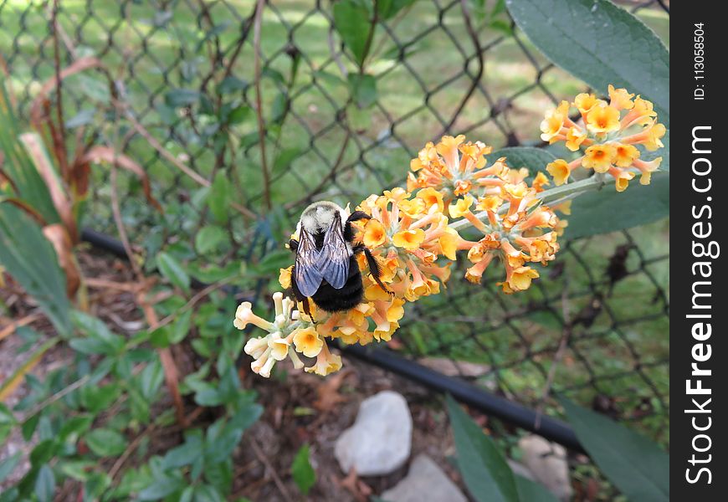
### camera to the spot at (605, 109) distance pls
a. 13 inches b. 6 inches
b. 6 inches

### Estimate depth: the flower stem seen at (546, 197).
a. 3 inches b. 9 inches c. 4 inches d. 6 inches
d. 6 inches

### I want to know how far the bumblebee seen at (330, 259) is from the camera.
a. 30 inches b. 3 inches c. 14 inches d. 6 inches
d. 6 inches

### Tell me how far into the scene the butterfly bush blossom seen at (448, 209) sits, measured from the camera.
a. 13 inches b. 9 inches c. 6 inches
c. 6 inches

